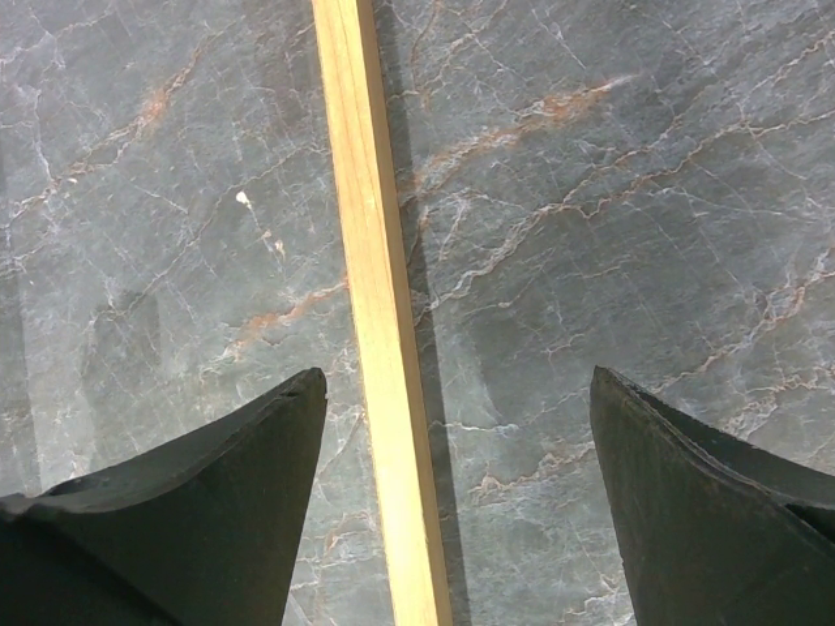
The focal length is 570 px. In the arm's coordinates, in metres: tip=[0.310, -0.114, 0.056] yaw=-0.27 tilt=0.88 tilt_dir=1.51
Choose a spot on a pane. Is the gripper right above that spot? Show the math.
Pane: pixel (131, 290)
Spot straight below the gripper: (492, 360)
Error right in the image ≈ -0.154 m
Error up in the image ≈ 0.026 m
Image right, in the arm's axes = (cos(yaw), sin(yaw)) = (cos(-0.27), sin(-0.27)) = (0.964, -0.267)
Image up, in the arm's axes = (-sin(yaw), cos(yaw)) = (0.267, 0.964)
Move = error right × image right + error up × image up = -0.154 × (0.964, -0.267) + 0.026 × (0.267, 0.964) = (-0.142, 0.066) m
Goal = tip + move = (0.310, -0.114) + (-0.142, 0.066) = (0.168, -0.048) m
Distance to move = √((-0.142)² + 0.066²) = 0.157 m
Lined up (within 0.02 m)? 0.157 ≥ 0.02, so no
